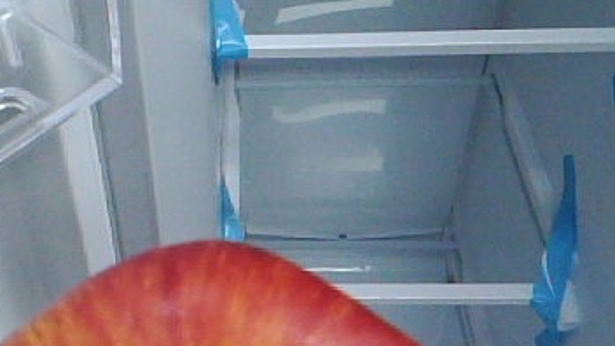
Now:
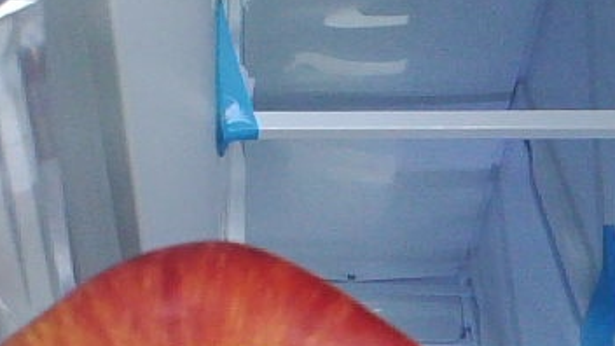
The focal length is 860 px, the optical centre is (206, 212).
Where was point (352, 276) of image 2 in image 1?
[343, 235]
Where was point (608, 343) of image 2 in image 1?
[569, 259]
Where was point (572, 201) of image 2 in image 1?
[537, 139]
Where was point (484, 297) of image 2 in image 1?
[465, 244]
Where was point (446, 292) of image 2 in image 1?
[430, 244]
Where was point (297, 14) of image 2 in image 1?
out of view
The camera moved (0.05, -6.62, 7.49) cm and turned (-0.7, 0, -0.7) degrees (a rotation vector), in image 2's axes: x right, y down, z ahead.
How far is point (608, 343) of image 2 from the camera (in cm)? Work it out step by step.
Same point in image 1: (569, 259)
Lens distortion: small
With the camera's turn undone = (569, 259) rotated by (0.7, 0, 0.7) degrees = (568, 253)
Shift in y = 253 - 343 = -90 px
Pixels from centre = 253 - 212 = 41 px
Depth = (focal length * move down - pixels from centre * move ahead) / shift = (860 * (-6.62) - 41 * 7.49) / (-90) = (-5693.2 - 307.09) / (-90) = -6000.29 / (-90) = 66.7 cm
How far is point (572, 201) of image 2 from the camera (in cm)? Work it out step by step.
Same point in image 1: (537, 139)
Lens distortion: small
With the camera's turn undone = (537, 139) rotated by (0.7, 0, 0.7) degrees = (538, 132)
Shift in y = 132 - 201 = -69 px
Pixels from centre = 132 - 212 = -80 px
Depth = (focal length * move down - pixels from centre * move ahead) / shift = (860 * (-6.62) - (-80) * 7.49) / (-69) = (-5693.2 - (-599.2)) / (-69) = -5094 / (-69) = 73.8 cm
